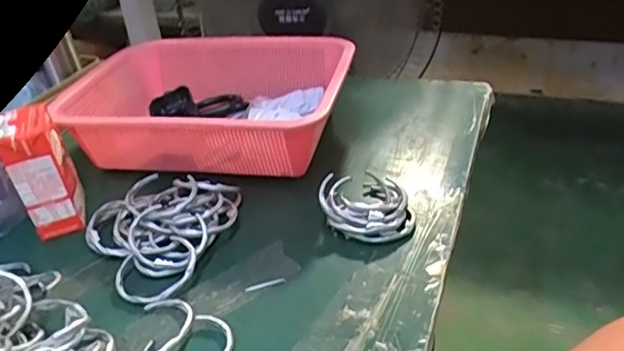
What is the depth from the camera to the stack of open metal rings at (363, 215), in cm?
49.1
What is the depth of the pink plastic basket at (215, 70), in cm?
61.4
